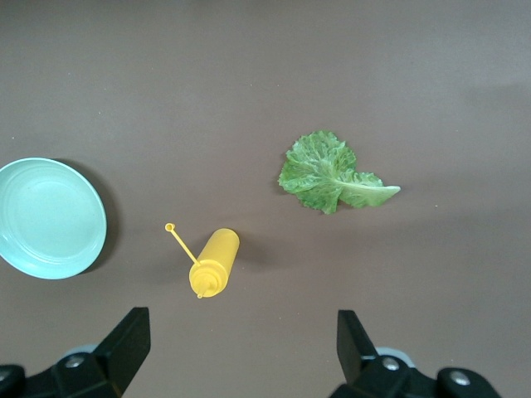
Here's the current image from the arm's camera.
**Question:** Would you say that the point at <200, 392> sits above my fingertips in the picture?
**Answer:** No.

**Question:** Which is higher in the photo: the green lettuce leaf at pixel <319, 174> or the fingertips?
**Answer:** The green lettuce leaf at pixel <319, 174> is higher in the photo.

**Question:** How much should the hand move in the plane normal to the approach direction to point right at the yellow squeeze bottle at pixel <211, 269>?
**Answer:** It's 5.4cm left and 4.6cm down in the gripper's frame.

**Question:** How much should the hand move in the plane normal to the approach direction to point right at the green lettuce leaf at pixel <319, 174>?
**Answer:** The sideways and vertical offset from the gripper's axis to the green lettuce leaf at pixel <319, 174> is 9.2cm right and 6.1cm up.

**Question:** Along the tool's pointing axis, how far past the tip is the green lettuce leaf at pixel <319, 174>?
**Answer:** 32.8cm or so.

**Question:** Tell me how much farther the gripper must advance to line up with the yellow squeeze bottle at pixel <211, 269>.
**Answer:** I'd say 21.3cm.

